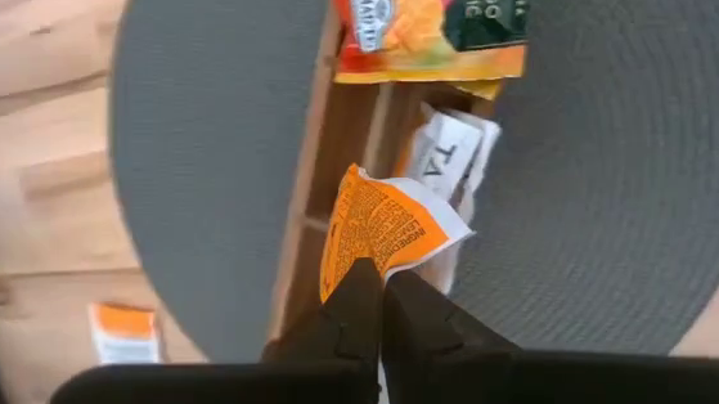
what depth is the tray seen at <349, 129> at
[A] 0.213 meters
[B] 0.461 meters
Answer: A
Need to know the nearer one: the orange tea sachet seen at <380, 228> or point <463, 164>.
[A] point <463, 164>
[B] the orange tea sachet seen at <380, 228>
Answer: B
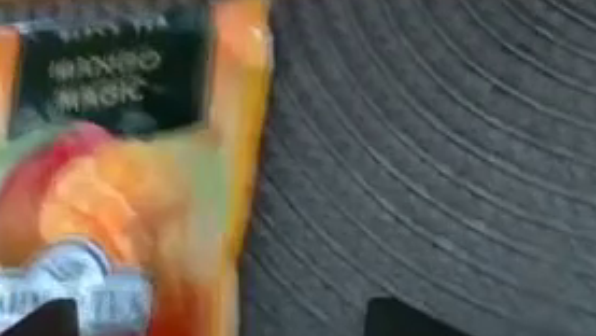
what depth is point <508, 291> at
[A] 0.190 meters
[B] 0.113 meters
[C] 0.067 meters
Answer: B
